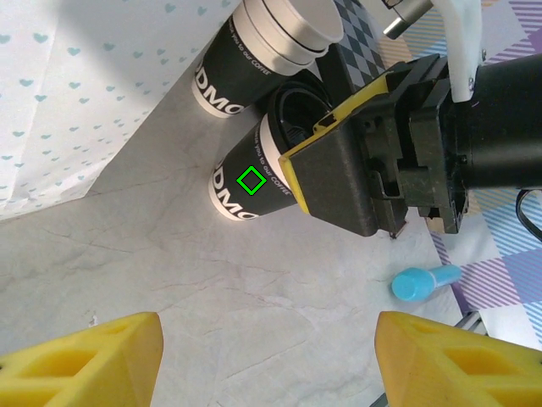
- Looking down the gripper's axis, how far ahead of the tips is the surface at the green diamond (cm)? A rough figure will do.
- The approach-axis offset between the TCP and the surface at the green diamond is 18 cm.
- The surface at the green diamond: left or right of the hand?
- The surface at the green diamond lies to the gripper's left.
